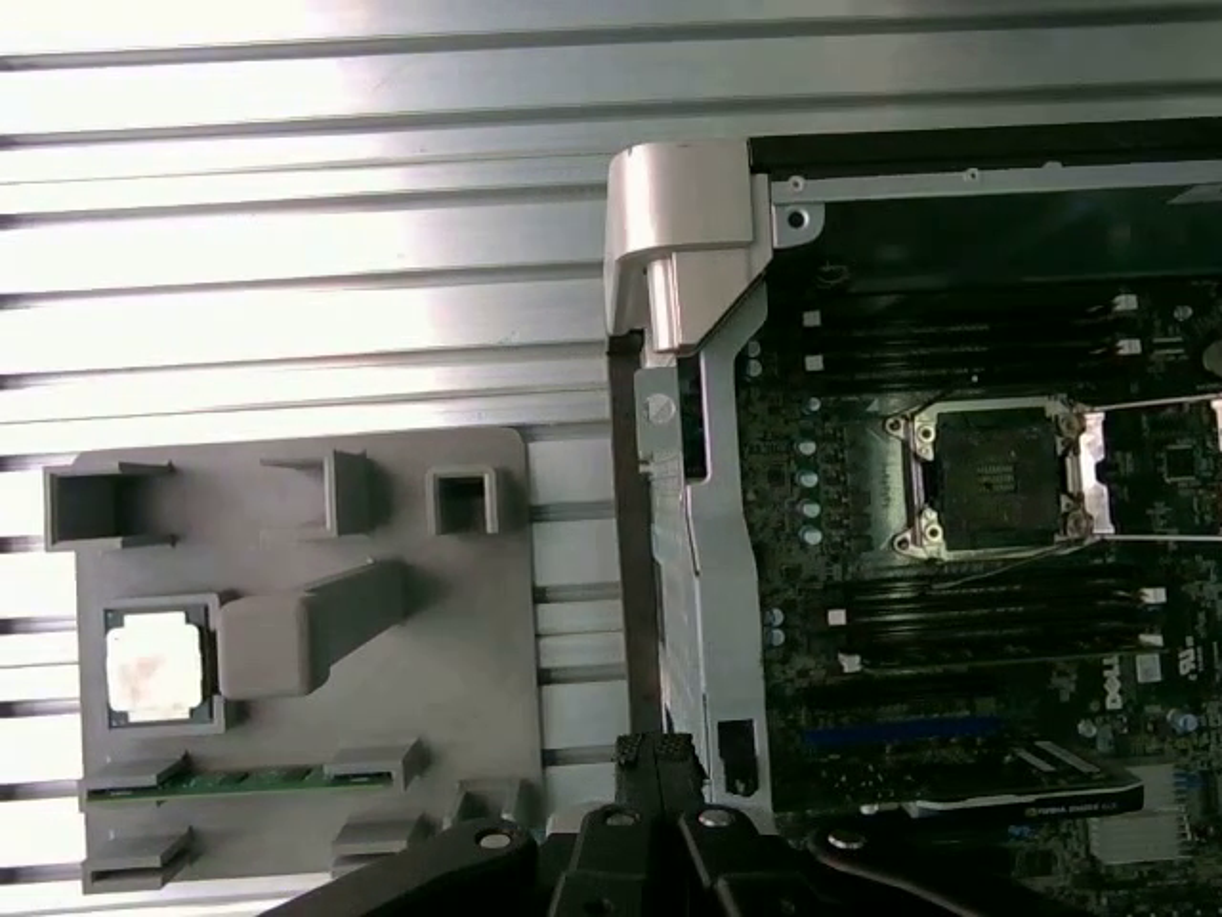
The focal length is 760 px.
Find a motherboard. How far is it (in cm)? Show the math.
Position in the image: (982, 469)
Endpoints: (979, 289), (979, 854)
Size in pixels = 854 - 289 = 565 px
Physical size ≈ 26.6 cm
Depth = focal length · physical size / size in pixels = 760 · 26.6 / 565 = 35.8 cm
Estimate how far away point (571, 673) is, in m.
0.370
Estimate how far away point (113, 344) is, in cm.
37.1
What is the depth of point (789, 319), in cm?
35.1
